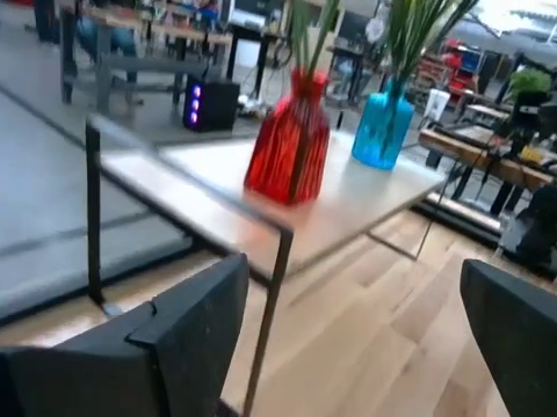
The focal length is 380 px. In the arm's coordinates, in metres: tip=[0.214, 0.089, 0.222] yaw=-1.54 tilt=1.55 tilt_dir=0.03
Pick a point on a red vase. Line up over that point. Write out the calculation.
Red vase: pixel (289, 156)
Going straight down, the gripper lands: below the image
Gap right in the image ≈ -0.037 m
Gap up in the image ≈ 0.208 m
Image right, in the arm's axes = (cos(yaw), sin(yaw)) = (cos(-1.54), sin(-1.54)) = (0.031, -1.000)
Image up, in the arm's axes = (-sin(yaw), cos(yaw)) = (1.000, 0.031)
Move = gap right · image right + gap up · image up = -0.037 · (0.031, -1.000) + 0.208 · (1.000, 0.031) = (0.207, 0.043) m
Target = tip + move = (0.214, 0.089) + (0.207, 0.043) = (0.421, 0.132) m
Length of the move = √(0.207² + 0.043²) = 0.211 m
Lined up before the move (within 0.02 m)? 0.211 ≥ 0.02, so no
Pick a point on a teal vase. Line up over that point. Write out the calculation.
Teal vase: pixel (389, 110)
Going straight down, the gripper lands: below the image
Gap right in the image ≈ 0.064 m
Gap up in the image ≈ 0.392 m
Image right, in the arm's axes = (cos(yaw), sin(yaw)) = (cos(-1.54), sin(-1.54)) = (0.031, -1.000)
Image up, in the arm's axes = (-sin(yaw), cos(yaw)) = (1.000, 0.031)
Move = gap right · image right + gap up · image up = 0.064 · (0.031, -1.000) + 0.392 · (1.000, 0.031) = (0.394, -0.052) m
Target = tip + move = (0.214, 0.089) + (0.394, -0.052) = (0.608, 0.037) m
Length of the move = √(0.394² + (-0.052)²) = 0.397 m
Lined up before the move (within 0.02 m)? 0.397 ≥ 0.02, so no
